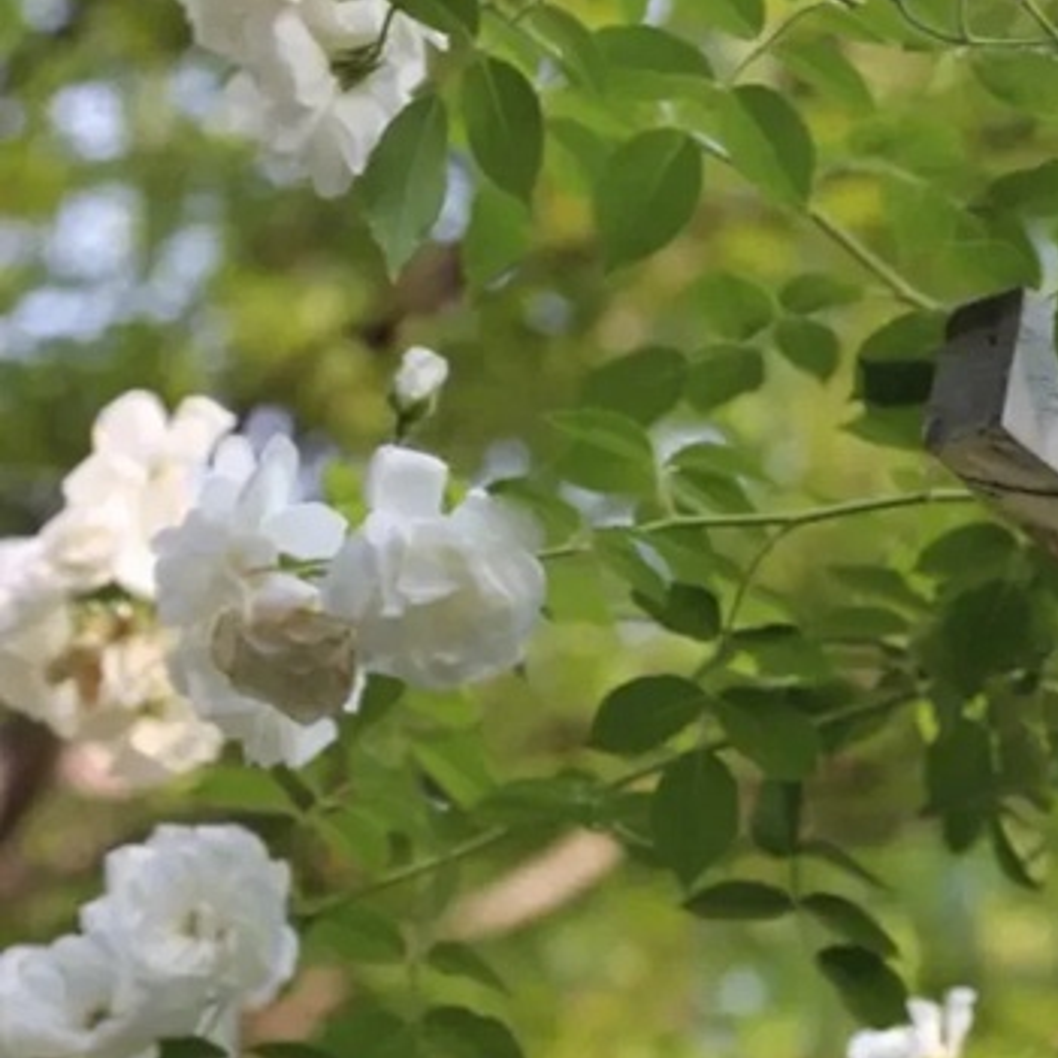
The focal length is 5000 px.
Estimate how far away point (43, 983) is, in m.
1.631
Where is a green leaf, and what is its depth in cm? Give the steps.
Position in the image: (406, 179)
Opposite edges: (388, 270), (424, 92)
Span in the image = √((424 - 388)² + (270 - 92)²) = 182 px
Real span ≈ 5.3 cm
Distance from the camera = focal length × real span / span in the image = 5000 × 5.3 / 182 = 145.6 cm
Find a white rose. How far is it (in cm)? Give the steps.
Position in the image: (255, 606)
Opposite edges: (234, 439), (276, 763)
Span in the image = √((276 - 234)² + (763 - 439)²) = 327 px
Real span ≈ 10.2 cm
Distance from the camera = focal length × real span / span in the image = 5000 × 10.2 / 327 = 156.0 cm
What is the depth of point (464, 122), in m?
1.502
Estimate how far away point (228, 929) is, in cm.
164.9
